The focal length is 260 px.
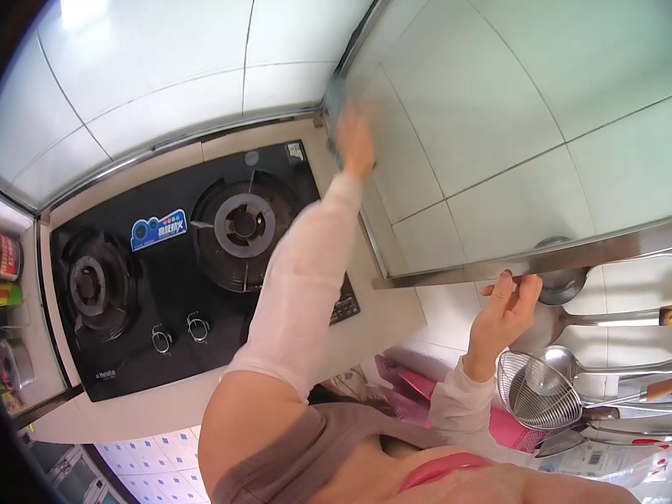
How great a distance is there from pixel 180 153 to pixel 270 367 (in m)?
0.548

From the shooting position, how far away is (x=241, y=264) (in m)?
0.484

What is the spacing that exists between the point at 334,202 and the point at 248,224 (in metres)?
0.191

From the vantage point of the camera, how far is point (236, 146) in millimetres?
527

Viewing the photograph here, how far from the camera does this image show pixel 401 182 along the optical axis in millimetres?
468

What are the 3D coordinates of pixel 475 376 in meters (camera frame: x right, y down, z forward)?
(0.175, 0.164, 0.270)

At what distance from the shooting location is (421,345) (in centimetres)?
63.4

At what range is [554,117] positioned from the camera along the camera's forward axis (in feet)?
0.649

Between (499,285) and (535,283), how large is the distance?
4.6 cm

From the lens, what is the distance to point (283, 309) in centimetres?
28.9

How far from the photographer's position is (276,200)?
51.8cm

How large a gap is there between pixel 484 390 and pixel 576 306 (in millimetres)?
176

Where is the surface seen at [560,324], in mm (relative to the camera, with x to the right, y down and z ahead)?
(311, 106, 249)

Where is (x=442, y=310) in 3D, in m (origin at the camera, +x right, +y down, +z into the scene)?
(0.271, 0.152, 0.615)

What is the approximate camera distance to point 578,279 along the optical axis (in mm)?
222

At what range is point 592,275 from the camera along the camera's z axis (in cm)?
20.7

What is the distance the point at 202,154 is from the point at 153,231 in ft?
0.668
